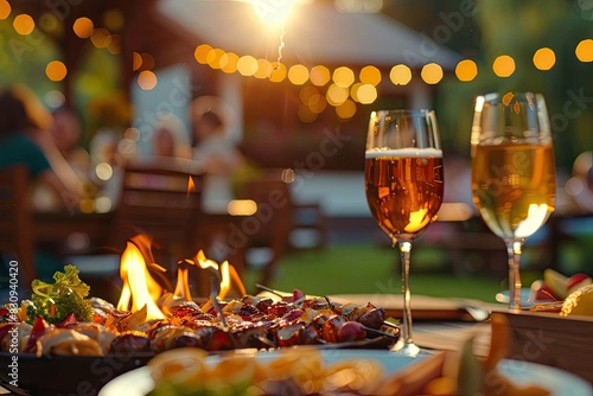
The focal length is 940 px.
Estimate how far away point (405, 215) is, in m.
1.40
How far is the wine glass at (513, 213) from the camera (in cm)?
143.8
